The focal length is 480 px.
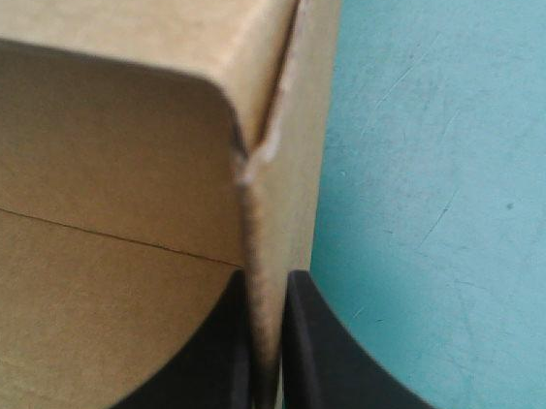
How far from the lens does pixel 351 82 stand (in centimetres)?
32.8

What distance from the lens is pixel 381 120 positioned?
1.053 ft

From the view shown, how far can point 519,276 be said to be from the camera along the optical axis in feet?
0.965

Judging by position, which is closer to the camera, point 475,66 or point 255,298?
point 255,298

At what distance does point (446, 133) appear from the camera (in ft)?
1.024

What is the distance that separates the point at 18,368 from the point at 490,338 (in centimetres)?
25.5

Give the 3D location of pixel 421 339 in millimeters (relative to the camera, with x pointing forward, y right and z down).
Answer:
(300, 90, 82)

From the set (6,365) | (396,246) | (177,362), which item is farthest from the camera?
(396,246)

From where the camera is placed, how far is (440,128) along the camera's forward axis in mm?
313

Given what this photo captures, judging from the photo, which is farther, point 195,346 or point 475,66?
point 475,66

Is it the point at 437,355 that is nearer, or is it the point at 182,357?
the point at 182,357

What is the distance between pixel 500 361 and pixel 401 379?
0.191ft

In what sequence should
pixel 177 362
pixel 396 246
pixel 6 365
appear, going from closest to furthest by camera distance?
pixel 177 362 → pixel 6 365 → pixel 396 246

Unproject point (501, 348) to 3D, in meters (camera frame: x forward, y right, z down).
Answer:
(0.291, 0.134, 0.084)

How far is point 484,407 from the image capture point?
11.39 inches

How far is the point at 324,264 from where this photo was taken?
316 mm

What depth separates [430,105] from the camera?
0.316 metres

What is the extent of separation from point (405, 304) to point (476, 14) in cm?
19.8

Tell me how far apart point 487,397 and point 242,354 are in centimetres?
25.9

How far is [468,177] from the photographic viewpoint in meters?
0.306

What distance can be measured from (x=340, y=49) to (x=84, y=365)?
9.89 inches

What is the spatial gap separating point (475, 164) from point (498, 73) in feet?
0.205

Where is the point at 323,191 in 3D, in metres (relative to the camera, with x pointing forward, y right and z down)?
(0.321, 0.034, -0.009)
